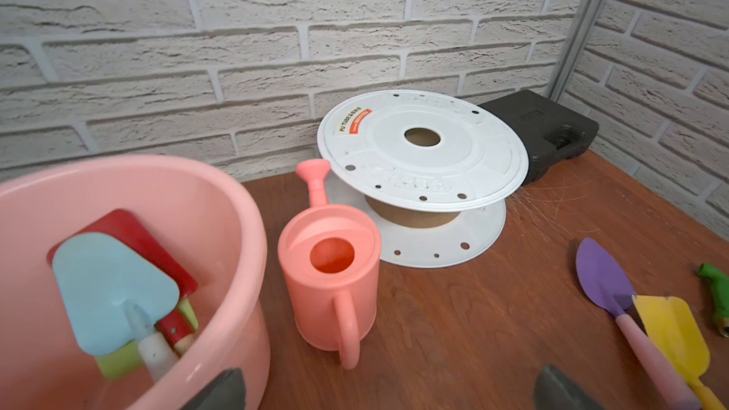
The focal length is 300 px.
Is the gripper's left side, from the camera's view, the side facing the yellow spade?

No.

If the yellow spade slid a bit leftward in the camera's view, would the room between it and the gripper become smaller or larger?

Smaller.

